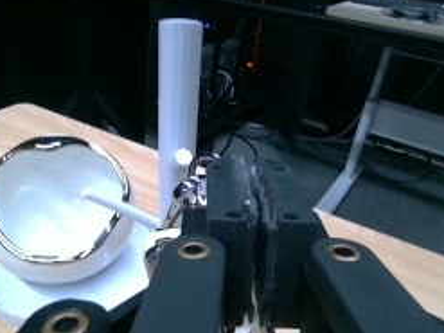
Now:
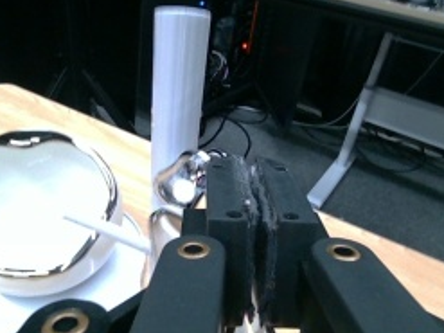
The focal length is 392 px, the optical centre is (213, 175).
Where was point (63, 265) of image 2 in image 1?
[85, 251]
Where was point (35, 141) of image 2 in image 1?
[56, 145]
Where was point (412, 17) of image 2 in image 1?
[408, 30]
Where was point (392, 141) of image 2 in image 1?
[398, 152]
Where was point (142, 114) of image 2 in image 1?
[151, 132]
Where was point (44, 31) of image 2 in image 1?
[57, 56]
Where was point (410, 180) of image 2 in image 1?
[418, 190]
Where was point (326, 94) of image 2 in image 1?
[331, 108]
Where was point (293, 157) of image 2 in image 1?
[301, 171]
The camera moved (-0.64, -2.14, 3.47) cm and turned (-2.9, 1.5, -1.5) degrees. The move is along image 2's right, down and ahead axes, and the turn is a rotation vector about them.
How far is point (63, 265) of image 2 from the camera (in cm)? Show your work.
Same point in image 1: (85, 251)
Lens distortion: small
With the camera's turn undone = (85, 251) rotated by (2.9, -1.5, 1.5) degrees = (73, 228)
Disparity in y = 228 − 265 = -37 px
Pixels from centre = 228 − 175 = 53 px
Depth = (focal length × move down − pixels from centre × move ahead) / disparity = (392 × (-2.14) − 53 × 3.47) / (-37) = (-838.88 − 183.91) / (-37) = -1022.79 / (-37) = 27.6 cm
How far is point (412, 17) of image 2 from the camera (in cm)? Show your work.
Same point in image 1: (408, 30)
Lens distortion: small
With the camera's turn undone = (408, 30) rotated by (2.9, -1.5, 1.5) degrees = (403, 14)
Disparity in x = 403 − 412 = -9 px, too small to triangulate
Depth by eye ≈ 87.6 cm
